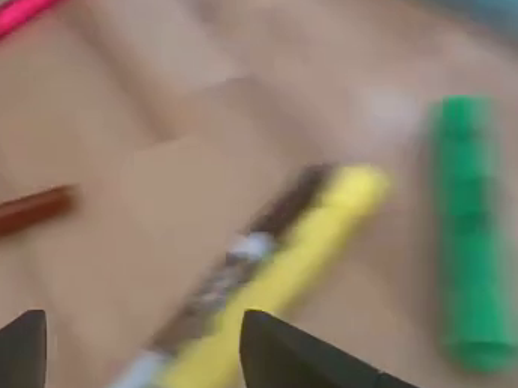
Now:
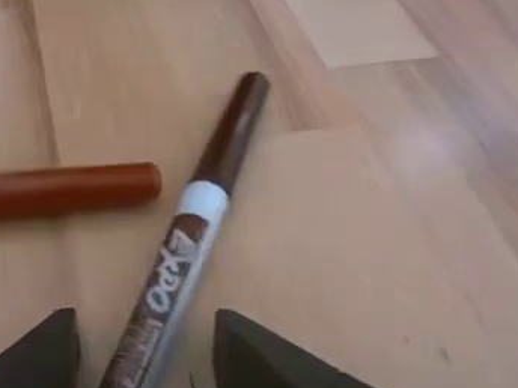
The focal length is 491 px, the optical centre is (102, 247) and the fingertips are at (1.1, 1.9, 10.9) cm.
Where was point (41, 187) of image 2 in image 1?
[6, 213]
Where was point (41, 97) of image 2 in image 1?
out of view
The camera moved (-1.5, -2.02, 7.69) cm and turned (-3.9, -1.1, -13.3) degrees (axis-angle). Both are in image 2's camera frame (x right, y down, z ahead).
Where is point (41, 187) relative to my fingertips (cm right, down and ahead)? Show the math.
In image 1: (6, 213)
Lens distortion: small
With the camera's turn undone = (6, 213) rotated by (3.9, 1.1, 13.3) degrees = (29, 159)
Disparity in y = 159 - 187 = -28 px
Pixels from centre = 159 - 247 = -88 px
Depth = (focal length * move down - pixels from centre * move ahead) / disparity = (491 * (-2.02) - (-88) * 7.69) / (-28) = (-991.82 - (-676.72)) / (-28) = -315.1 / (-28) = 11.3 cm
Right of the camera = (x - centre x) * depth / focal length = (41 - 102) * 11.3 / 491 = -1.4 cm
Down from the camera = (y - centre y) * depth / focal length = (187 - 247) * 11.3 / 491 = -1.4 cm
Offset = (right, down, depth) - fingertips = (-1.4, -1.4, 11.3) - (1.1, 1.9, 10.9) = (-2.5, -3.3, 0.4) cm
If I closed now, would that point be between the fingertips? no
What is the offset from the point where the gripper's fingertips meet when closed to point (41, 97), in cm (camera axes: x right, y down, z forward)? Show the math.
In image 1: out of view, so can't triangulate
Estimated depth: about 14.8 cm
Right of the camera = (x - centre x) * depth / focal length = (41 - 102) * 14.8 / 491 = -1.8 cm
Down from the camera = (y - centre y) * depth / focal length = (97 - 247) * 14.8 / 491 = -4.5 cm
Offset = (right, down, depth) - fingertips = (-1.8, -4.5, 14.8) - (1.1, 1.9, 10.9) = (-2.9, -6.4, 3.9) cm
If I closed now, would that point be between the fingertips? no
